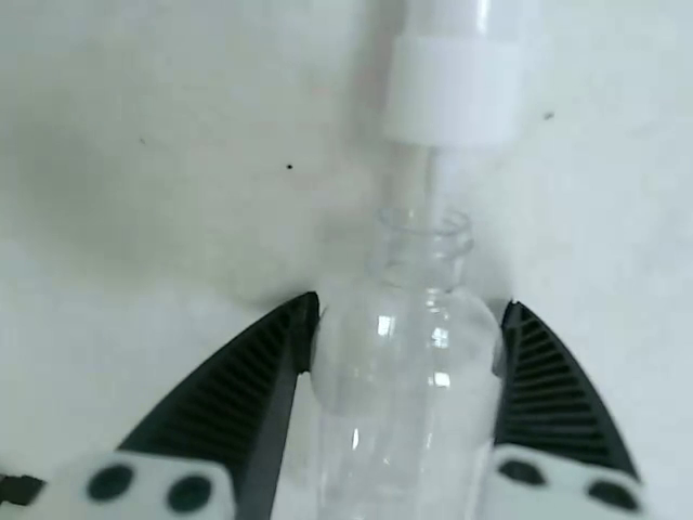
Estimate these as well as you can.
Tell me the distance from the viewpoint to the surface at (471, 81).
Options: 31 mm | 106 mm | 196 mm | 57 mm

106 mm

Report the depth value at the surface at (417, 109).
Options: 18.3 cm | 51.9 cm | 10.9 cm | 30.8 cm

10.9 cm

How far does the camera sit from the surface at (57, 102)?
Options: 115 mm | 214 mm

115 mm

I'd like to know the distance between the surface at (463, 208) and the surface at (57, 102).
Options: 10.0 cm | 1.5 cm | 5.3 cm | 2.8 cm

10.0 cm

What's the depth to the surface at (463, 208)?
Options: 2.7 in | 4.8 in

4.8 in

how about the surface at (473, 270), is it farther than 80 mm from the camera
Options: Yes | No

Yes

